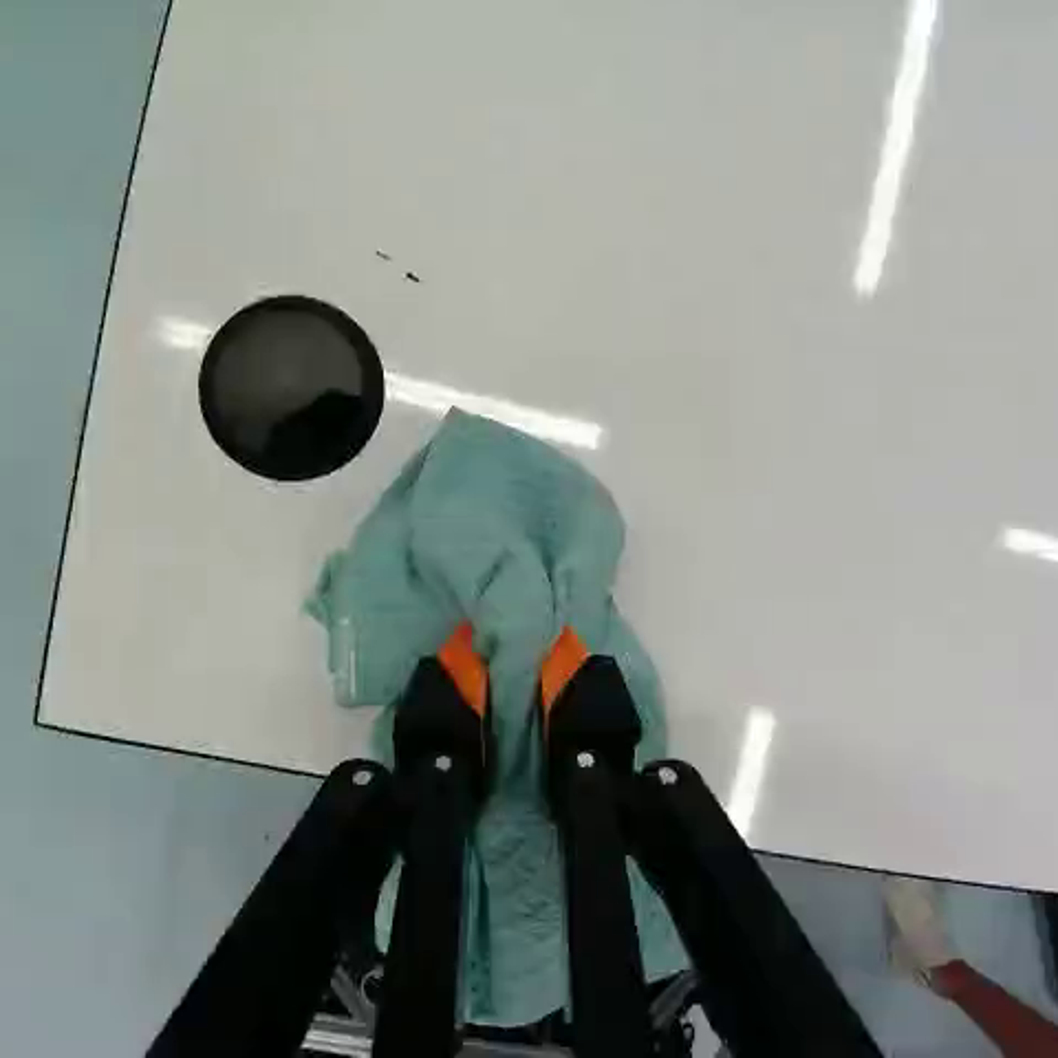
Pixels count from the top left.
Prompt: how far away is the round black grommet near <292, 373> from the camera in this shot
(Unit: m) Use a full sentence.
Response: The z-distance from the camera to the round black grommet near <292, 373> is 0.259 m.

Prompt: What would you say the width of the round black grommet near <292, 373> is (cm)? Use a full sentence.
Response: The round black grommet near <292, 373> is approximately 9.0 cm in width.

